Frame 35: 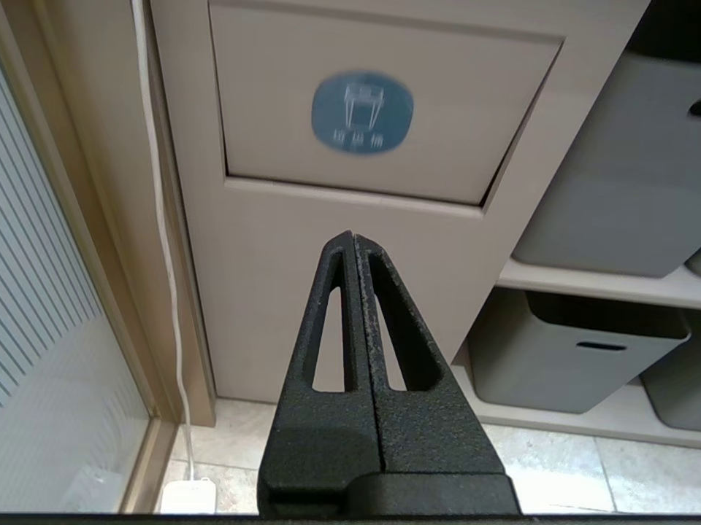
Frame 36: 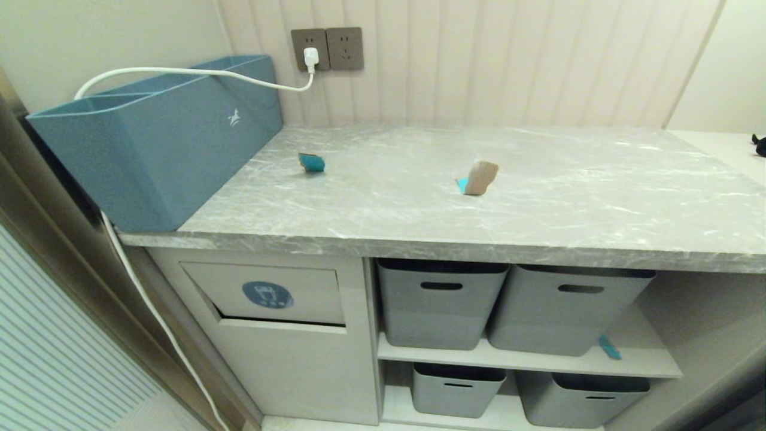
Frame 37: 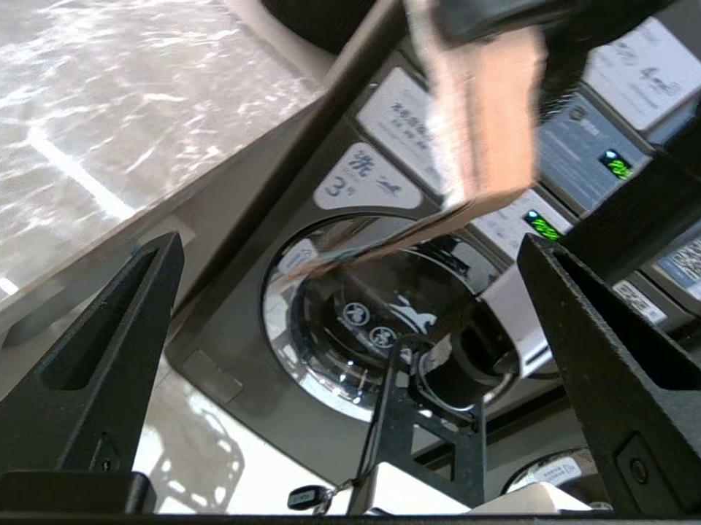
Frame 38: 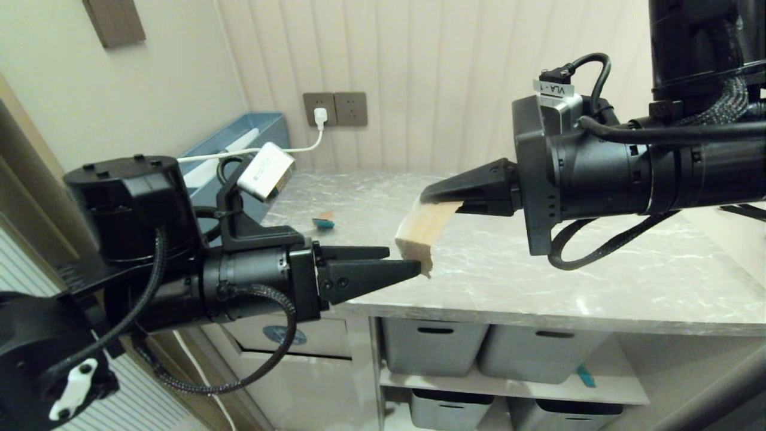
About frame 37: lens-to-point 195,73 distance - 64 cm
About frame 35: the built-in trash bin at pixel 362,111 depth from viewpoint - 49 cm
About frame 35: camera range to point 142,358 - 71 cm
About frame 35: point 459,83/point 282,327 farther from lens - point 282,327
